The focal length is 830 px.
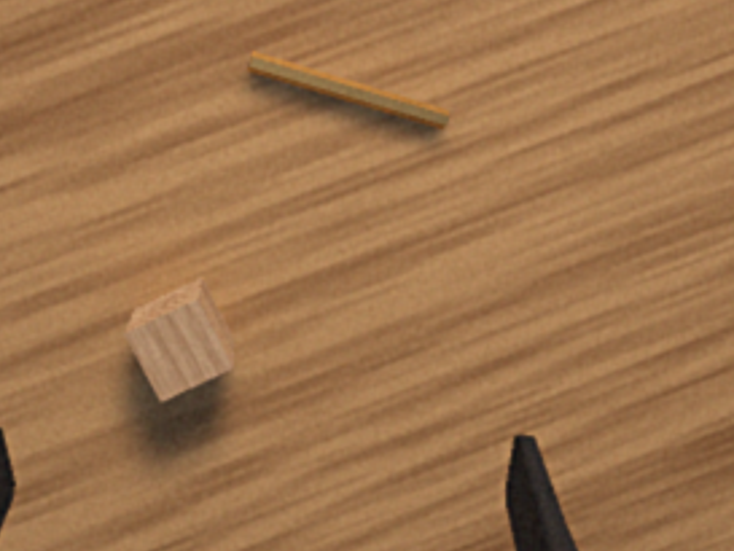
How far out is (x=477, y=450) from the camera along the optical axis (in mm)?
267

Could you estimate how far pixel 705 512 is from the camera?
283 millimetres

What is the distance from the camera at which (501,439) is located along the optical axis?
0.267 metres

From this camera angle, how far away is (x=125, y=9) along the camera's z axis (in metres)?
0.217

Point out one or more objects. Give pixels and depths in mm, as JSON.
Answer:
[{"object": "cube", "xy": [181, 340], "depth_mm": 222}]

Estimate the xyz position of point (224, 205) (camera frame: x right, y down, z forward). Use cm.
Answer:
(-4.1, -2.1, 23.5)

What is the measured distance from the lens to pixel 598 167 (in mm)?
248

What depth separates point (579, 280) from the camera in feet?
0.841

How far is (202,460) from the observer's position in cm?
25.5

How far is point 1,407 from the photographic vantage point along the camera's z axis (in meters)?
0.242
